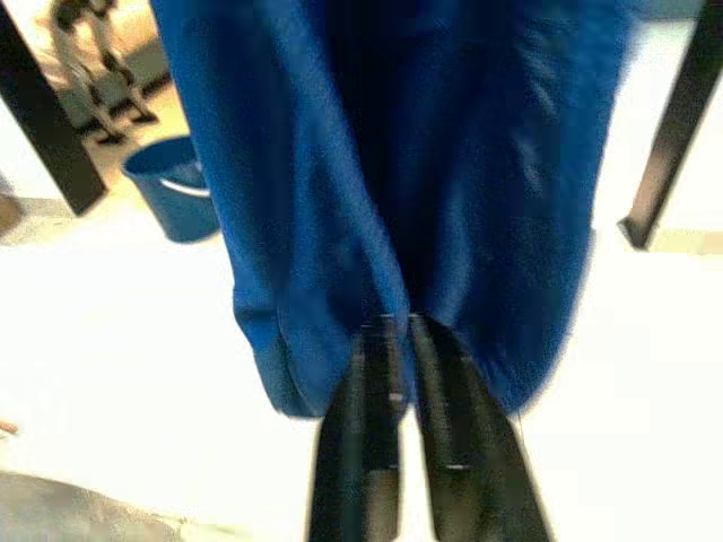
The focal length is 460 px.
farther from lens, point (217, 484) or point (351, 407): point (217, 484)
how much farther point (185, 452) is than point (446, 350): 31.1in
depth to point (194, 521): 30.9in
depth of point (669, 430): 31.3in
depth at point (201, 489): 32.3in
